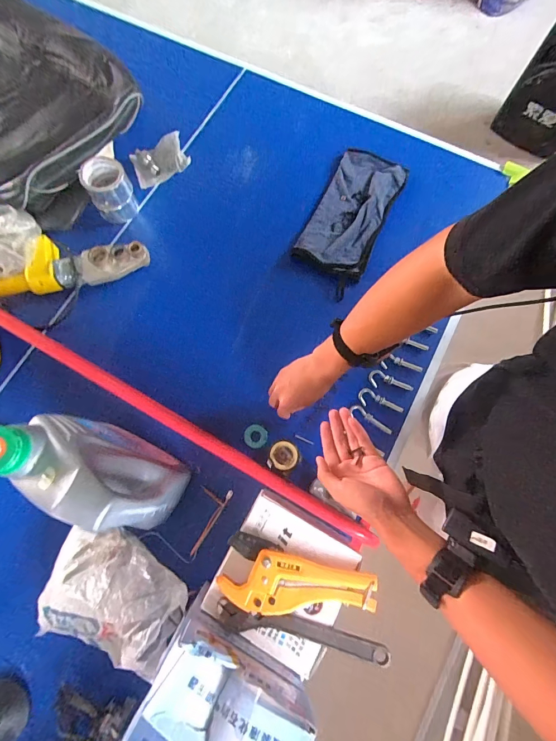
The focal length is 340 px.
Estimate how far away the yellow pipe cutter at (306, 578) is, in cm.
48.0
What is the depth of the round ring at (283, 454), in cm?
63.2
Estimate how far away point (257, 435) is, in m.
0.661
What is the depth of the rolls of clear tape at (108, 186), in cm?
75.4
